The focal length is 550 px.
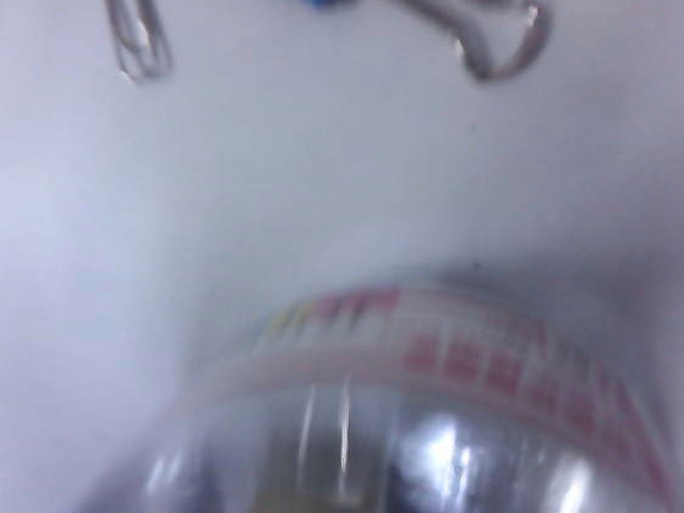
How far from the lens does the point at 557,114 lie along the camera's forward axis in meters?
0.092

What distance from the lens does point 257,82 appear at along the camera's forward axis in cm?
10.3

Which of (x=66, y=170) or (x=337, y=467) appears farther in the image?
(x=66, y=170)

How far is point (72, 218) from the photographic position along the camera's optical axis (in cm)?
11.9

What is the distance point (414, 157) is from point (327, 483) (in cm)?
5.8

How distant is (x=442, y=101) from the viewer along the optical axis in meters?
0.096

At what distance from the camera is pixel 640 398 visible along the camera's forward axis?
0.099m

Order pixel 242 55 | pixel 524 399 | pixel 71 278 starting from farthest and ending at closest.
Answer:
pixel 71 278, pixel 242 55, pixel 524 399

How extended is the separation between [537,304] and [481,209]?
20 mm

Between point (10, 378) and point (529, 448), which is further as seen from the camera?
point (10, 378)

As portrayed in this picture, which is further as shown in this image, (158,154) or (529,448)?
(158,154)

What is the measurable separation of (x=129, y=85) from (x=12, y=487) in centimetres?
10.6

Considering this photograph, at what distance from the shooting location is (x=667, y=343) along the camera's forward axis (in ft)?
0.316

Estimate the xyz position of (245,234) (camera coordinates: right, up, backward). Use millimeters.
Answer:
(-19, 4, -111)

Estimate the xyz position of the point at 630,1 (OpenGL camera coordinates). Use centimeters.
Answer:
(4.5, 4.0, -8.6)

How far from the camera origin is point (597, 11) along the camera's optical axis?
3.46 inches

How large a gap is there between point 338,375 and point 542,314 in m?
0.039

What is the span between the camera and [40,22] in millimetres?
111

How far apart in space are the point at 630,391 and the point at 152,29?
0.362ft

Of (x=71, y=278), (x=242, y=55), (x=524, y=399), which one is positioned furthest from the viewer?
(x=71, y=278)

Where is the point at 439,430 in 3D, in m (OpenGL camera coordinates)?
(0.015, -0.027, -0.086)

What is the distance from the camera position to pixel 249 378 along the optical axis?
10.2cm

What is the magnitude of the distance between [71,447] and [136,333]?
3.7 cm
